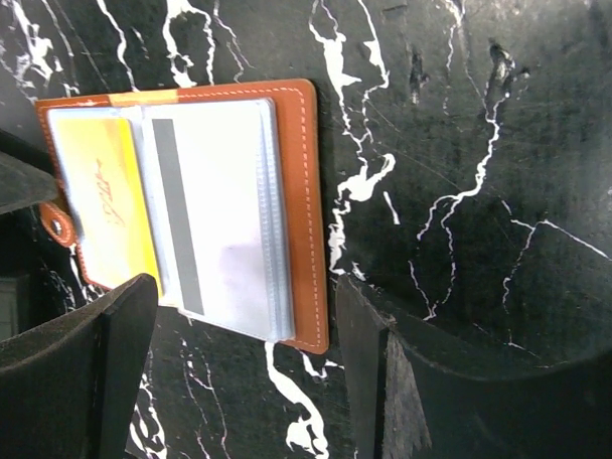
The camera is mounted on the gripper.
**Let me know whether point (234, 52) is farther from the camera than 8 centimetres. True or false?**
true

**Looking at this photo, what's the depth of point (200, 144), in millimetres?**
approximately 158 millimetres

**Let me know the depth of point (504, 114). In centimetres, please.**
approximately 11.8 centimetres

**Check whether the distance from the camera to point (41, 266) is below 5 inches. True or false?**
false

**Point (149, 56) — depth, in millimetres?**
approximately 170 millimetres

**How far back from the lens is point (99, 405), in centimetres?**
approximately 9.2 centimetres

